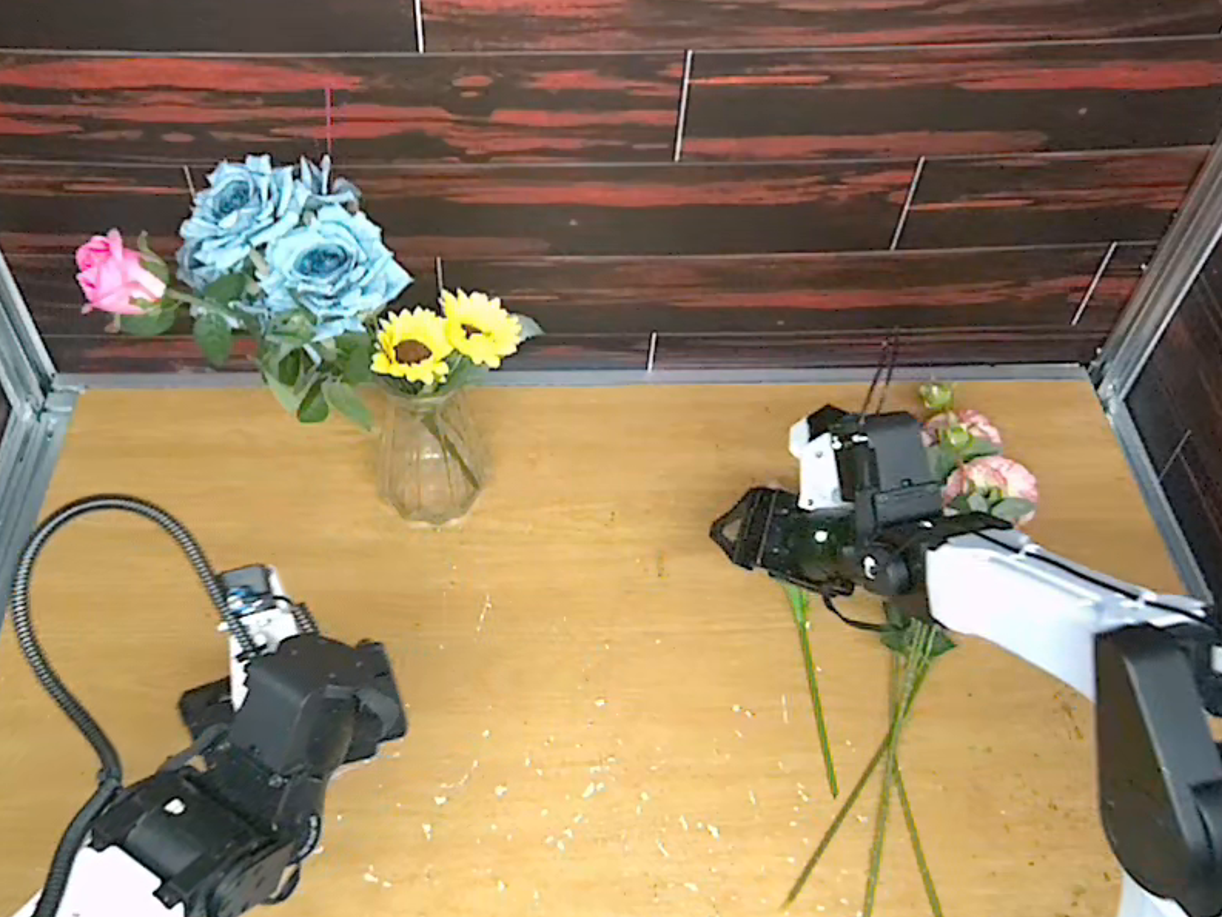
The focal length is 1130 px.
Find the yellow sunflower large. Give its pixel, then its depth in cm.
(410, 344), 96.4 cm
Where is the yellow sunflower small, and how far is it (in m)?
(483, 327), 0.962 m
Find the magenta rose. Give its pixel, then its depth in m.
(114, 278), 0.744 m
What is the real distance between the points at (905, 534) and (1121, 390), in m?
0.68
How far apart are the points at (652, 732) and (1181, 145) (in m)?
0.73
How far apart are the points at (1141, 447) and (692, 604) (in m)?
0.56
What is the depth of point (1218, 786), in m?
0.52
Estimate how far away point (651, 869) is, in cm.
88.9
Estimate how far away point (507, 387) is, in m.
1.22
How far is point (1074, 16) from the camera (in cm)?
92.9
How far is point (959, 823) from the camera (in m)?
0.92
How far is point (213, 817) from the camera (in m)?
0.58
